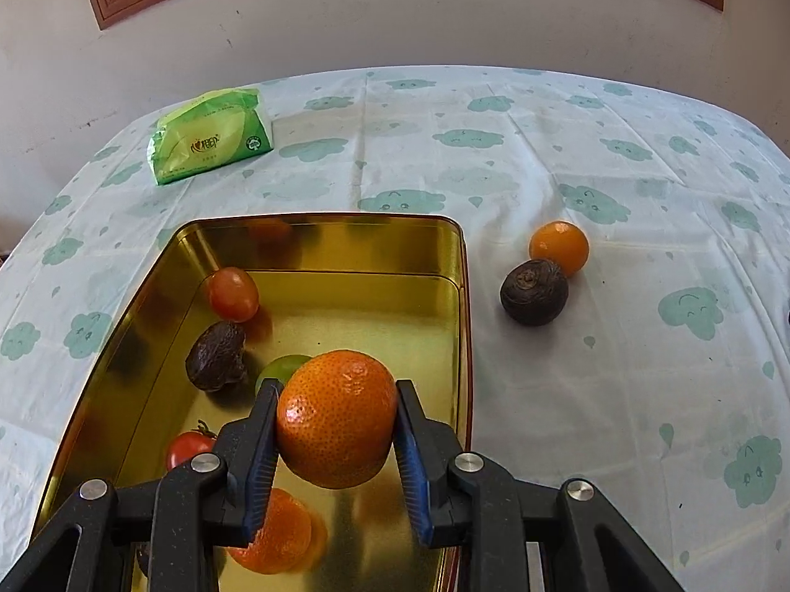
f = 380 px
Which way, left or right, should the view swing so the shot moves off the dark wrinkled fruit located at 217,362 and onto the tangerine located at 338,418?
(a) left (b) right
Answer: b
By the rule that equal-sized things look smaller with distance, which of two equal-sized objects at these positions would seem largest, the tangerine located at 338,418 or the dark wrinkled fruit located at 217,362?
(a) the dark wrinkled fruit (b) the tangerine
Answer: b
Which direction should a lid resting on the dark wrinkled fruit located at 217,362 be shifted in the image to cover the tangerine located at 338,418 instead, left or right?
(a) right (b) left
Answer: a
